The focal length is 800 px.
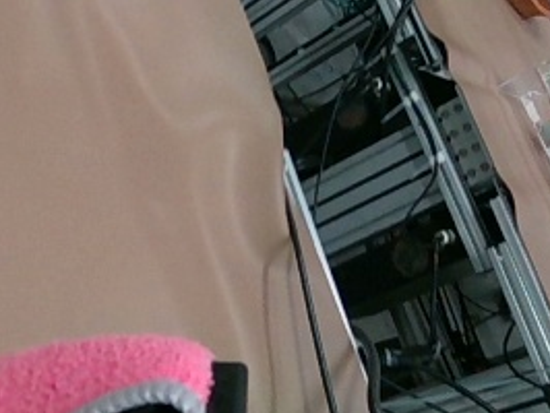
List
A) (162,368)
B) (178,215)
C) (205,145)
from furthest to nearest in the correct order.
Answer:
(205,145), (178,215), (162,368)

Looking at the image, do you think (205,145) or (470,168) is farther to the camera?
(470,168)

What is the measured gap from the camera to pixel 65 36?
650mm

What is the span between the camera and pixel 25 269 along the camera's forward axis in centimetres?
52.8

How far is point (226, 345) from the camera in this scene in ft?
2.152

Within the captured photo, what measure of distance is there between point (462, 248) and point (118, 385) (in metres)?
1.379

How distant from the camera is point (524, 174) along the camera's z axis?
1.516 metres

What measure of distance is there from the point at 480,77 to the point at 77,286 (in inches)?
46.80

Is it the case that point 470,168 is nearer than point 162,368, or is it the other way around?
point 162,368

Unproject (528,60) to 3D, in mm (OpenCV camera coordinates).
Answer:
(625, -361, 1963)

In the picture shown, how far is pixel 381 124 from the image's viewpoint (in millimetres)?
1587

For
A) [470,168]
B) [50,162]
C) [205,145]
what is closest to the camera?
[50,162]

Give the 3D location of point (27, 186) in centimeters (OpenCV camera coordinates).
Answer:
(-17.2, -1.4, 55.7)

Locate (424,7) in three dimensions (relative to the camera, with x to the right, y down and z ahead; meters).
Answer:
(0.283, -0.378, 1.489)

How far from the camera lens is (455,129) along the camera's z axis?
58.41 inches

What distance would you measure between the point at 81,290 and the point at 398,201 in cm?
107.8

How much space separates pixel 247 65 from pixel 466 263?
30.50 inches

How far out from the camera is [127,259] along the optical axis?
60.5 centimetres

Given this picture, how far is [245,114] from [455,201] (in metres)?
0.748

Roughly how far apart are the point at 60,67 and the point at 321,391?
0.358 metres

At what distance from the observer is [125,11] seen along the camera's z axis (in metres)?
0.730

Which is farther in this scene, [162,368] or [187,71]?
[187,71]

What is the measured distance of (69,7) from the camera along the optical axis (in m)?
0.667
